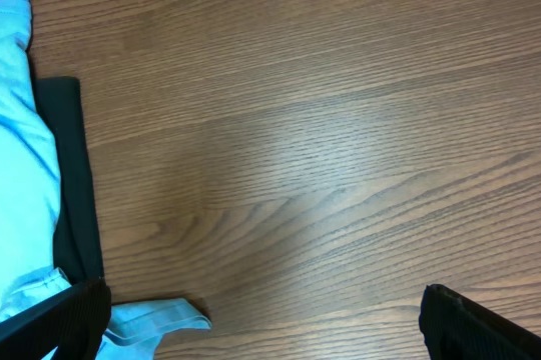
What's the lateral misalignment of the light blue garment near column 2, row 170 relative to the jaws in centimeters?
It comes to 24.8 centimeters left.
How far forward of the tool tip is the light blue garment near column 2, row 170, along the tool axis in centimeters?
I'd say 20.4 centimeters.
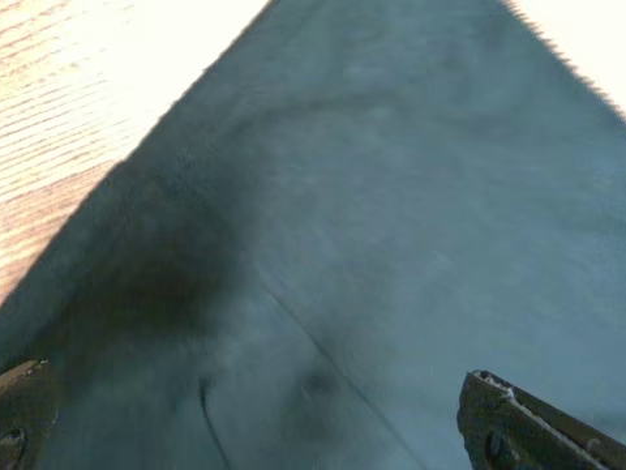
What's the lateral misalignment of the black cloth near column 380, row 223 relative to the jaws in centimeters?
It comes to 5.1 centimeters right.
How far forward of the tool tip is the black cloth, along the tool axis in centimeters?
I'd say 9.4 centimeters.
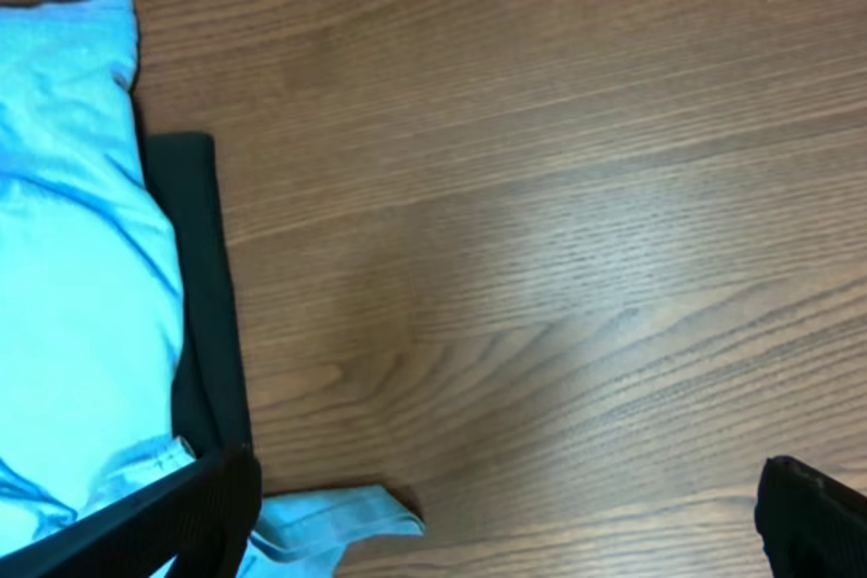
What's the lateral misalignment of the light blue garment near column 87, row 262 relative to the jaws in centimeters?
It comes to 24.9 centimeters left.
How far forward of the tool tip is the light blue garment near column 87, row 262, along the tool axis in centimeters?
I'd say 20.8 centimeters.
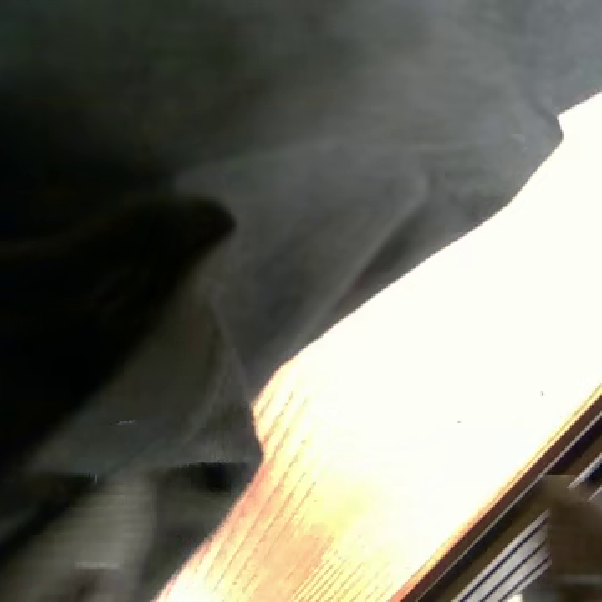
What's the lateral misalignment of the cloth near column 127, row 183 relative to the jaws in centimeters?
It comes to 4.1 centimeters left.
How far forward of the tool tip is the cloth, along the tool axis in centimeters?
I'd say 3.5 centimeters.
